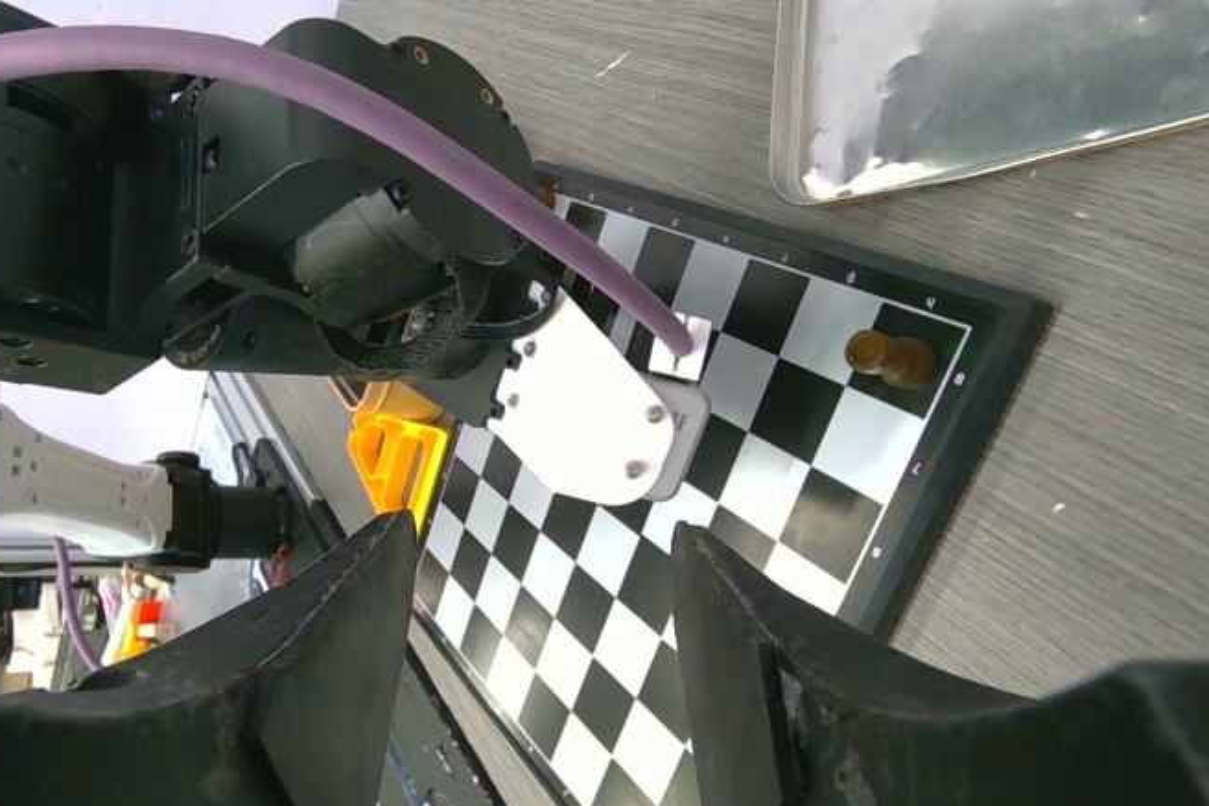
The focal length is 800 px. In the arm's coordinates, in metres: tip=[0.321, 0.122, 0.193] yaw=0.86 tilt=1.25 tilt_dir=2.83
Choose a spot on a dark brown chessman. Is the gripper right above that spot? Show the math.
Dark brown chessman: pixel (892, 358)
Spot straight below the gripper: (953, 561)
Gap right in the picture ≈ 0.003 m
Gap up in the picture ≈ 0.062 m
Picture right, in the arm's axes = (cos(yaw), sin(yaw)) = (cos(0.86), sin(0.86)) = (0.652, 0.758)
Picture up, in the arm's axes = (-sin(yaw), cos(yaw)) = (-0.758, 0.652)
Move = gap right × picture right + gap up × picture up = 0.003 × (0.652, 0.758) + 0.062 × (-0.758, 0.652) = (-0.045, 0.043) m
Goal = tip + move = (0.321, 0.122) + (-0.045, 0.043) = (0.276, 0.165) m
Distance to move = √((-0.045)² + 0.043²) = 0.062 m
Lined up (within 0.02 m)? 0.062 ≥ 0.02, so no
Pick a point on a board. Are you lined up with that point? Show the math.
Board: pixel (839, 456)
Spot straight below the gripper: (953, 561)
Gap right in the picture ≈ -0.030 m
Gap up in the picture ≈ 0.038 m
Picture right, in the arm's axes = (cos(yaw), sin(yaw)) = (cos(0.86), sin(0.86)) = (0.652, 0.758)
Picture up, in the arm's axes = (-sin(yaw), cos(yaw)) = (-0.758, 0.652)
Move = gap right × picture right + gap up × picture up = -0.030 × (0.652, 0.758) + 0.038 × (-0.758, 0.652) = (-0.048, 0.002) m
Goal = tip + move = (0.321, 0.122) + (-0.048, 0.002) = (0.273, 0.124) m
Distance to move = √((-0.048)² + 0.002²) = 0.048 m
Lined up (within 0.02 m)? 0.048 ≥ 0.02, so no
